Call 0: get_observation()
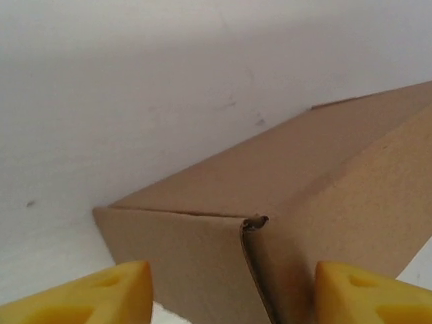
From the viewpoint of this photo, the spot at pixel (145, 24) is 19.0 centimeters away.
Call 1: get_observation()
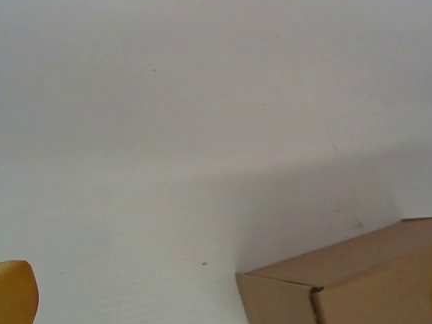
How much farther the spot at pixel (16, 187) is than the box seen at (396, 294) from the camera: 6.7 centimeters.
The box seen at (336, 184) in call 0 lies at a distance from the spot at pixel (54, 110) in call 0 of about 11.9 centimeters.
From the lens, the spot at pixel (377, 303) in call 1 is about 17.5 centimeters away.
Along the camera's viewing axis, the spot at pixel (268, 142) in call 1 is 29.9 centimeters out.
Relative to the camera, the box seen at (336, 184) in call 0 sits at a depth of 10.3 centimeters.
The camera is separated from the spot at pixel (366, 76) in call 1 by 33.8 centimeters.
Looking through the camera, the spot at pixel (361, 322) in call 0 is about 6.6 centimeters away.
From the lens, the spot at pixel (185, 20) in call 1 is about 30.0 centimeters away.
